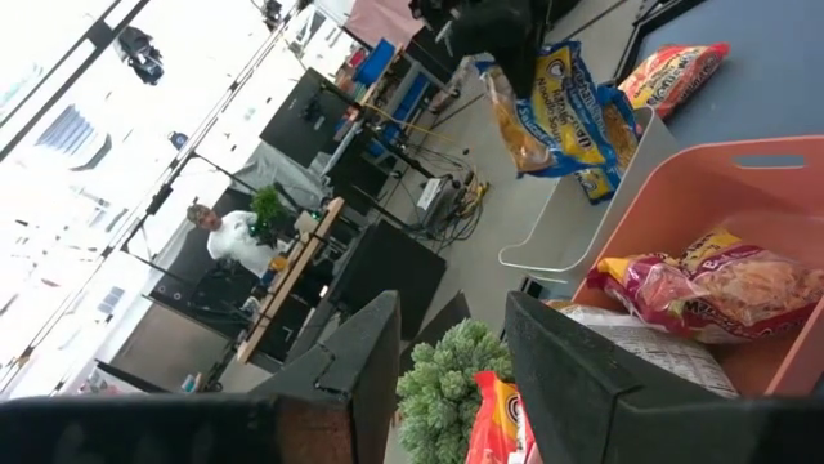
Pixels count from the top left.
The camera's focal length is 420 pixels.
fingertips to the orange tray located at (742, 186) along approach axis (centimetres):
23
L/R of the packet located at (734, 294) w.r.t. gripper:
right
the packet located at (734, 294) forward distance from tips along the approach axis (centimetres):
13
sideways offset of the orange tray located at (742, 186) from fingertips (centimetres):
right 25
